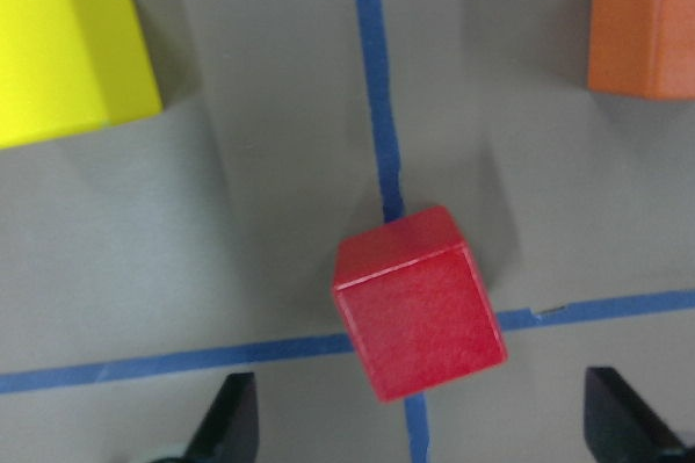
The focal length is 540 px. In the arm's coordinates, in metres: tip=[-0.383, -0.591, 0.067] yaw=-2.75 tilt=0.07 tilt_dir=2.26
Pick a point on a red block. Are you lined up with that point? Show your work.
Red block: pixel (408, 290)
Where the gripper would land: (408, 334)
Offset right in the picture ≈ 0.000 m
Offset up in the picture ≈ 0.016 m
Picture right, in the arm's axes = (cos(yaw), sin(yaw)) = (cos(-2.75), sin(-2.75)) = (-0.924, -0.382)
Picture up, in the arm's axes = (-sin(yaw), cos(yaw)) = (0.382, -0.924)
Move = offset right × picture right + offset up × picture up = 0.000 × (-0.924, -0.382) + 0.016 × (0.382, -0.924) = (0.006, -0.015) m
Goal = tip + move = (-0.383, -0.591) + (0.006, -0.015) = (-0.377, -0.606) m
Distance to move = √(0.006² + (-0.015)²) = 0.016 m
Lined up (within 0.02 m)? 0.016 < 0.02, so yes
